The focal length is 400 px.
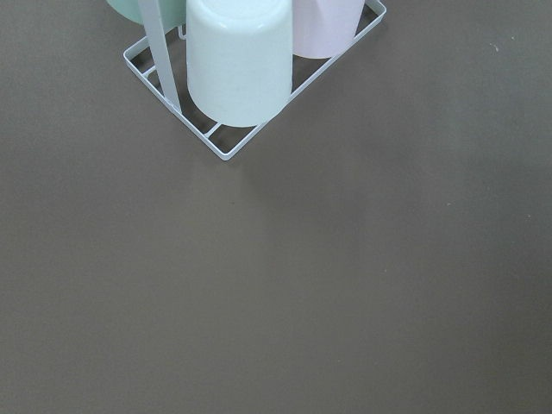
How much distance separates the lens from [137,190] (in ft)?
1.120

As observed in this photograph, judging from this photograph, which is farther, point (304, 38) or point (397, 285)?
point (397, 285)

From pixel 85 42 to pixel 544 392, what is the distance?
516mm

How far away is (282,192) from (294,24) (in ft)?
0.458

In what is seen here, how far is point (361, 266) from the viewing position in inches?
13.91

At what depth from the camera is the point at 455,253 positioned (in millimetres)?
368

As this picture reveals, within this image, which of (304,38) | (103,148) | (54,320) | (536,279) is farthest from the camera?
(536,279)

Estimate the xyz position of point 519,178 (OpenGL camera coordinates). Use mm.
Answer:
(239, 31, -394)

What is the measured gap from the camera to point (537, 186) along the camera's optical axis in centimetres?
39.4

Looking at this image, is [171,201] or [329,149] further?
[329,149]

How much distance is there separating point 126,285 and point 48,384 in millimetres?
90

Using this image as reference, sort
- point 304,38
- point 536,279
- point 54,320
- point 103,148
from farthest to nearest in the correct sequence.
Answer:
point 536,279, point 103,148, point 54,320, point 304,38

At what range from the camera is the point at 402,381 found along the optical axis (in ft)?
1.105

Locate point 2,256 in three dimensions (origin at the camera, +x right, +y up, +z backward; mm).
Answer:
(-217, -37, -316)

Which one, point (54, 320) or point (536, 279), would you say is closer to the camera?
point (54, 320)

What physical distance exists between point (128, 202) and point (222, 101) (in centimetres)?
13.7

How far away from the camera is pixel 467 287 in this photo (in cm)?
36.2

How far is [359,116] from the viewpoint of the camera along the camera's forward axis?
38.5cm

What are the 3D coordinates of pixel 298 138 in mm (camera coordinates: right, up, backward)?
(21, 66, -371)

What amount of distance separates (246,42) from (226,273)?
7.45 inches

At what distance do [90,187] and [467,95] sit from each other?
1.215ft

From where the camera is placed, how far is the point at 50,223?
1.070ft

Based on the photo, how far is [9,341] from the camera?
0.998ft
